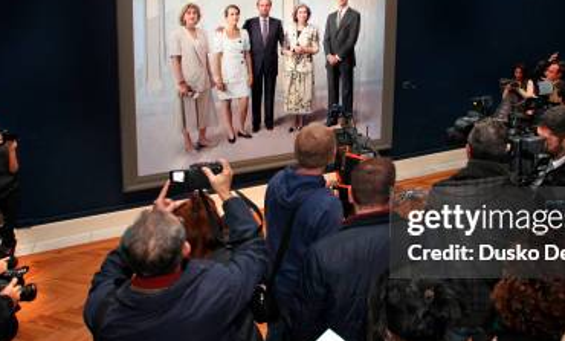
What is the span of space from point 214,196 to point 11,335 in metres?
2.67

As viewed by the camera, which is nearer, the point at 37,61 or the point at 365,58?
the point at 37,61

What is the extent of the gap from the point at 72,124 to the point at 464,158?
15.5 ft

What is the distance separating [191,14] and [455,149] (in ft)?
12.8

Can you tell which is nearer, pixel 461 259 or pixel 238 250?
pixel 238 250

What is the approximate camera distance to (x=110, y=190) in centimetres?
606

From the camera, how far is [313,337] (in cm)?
246

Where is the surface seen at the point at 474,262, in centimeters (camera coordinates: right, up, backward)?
(82, -39, -284)

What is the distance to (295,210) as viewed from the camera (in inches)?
114

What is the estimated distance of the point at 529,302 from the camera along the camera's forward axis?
1.67m

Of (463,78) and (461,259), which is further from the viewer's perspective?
(463,78)

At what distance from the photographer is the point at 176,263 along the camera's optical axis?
6.44 feet

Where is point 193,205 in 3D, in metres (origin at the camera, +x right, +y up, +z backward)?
(-0.33, -0.13, -2.50)

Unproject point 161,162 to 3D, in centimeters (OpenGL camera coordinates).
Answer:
(-112, 7, -617)

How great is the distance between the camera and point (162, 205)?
226 cm

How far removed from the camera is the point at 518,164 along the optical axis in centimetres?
347

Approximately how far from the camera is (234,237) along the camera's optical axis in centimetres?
239

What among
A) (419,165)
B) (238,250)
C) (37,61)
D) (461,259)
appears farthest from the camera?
(419,165)

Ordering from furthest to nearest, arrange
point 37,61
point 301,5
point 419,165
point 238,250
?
point 419,165
point 301,5
point 37,61
point 238,250

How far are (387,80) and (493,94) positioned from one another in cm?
171

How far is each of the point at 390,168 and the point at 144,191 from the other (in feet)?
13.5

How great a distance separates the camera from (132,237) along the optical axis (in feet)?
6.38

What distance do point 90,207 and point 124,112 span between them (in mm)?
909
